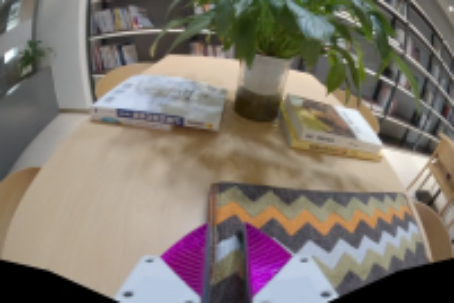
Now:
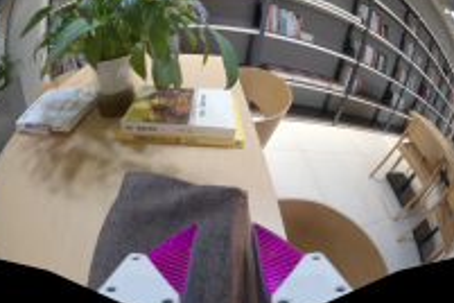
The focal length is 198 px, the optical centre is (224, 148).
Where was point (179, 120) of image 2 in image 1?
[349, 134]
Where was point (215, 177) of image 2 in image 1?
[381, 185]
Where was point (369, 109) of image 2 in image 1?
[400, 129]
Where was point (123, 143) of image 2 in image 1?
[297, 151]
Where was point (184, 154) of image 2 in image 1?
[354, 166]
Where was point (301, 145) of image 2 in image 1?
hidden
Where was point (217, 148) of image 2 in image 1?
[369, 161]
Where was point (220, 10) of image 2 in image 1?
hidden
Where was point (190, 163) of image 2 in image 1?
[363, 174]
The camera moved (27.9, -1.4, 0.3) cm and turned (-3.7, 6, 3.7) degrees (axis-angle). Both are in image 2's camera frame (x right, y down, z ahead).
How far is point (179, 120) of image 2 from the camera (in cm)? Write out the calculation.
In image 1: (349, 134)
Lens distortion: too large to triangulate
Depth ≈ 33.8 cm
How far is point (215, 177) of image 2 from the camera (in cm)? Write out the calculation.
In image 1: (381, 185)
Lens distortion: too large to triangulate
Depth ≈ 30.4 cm
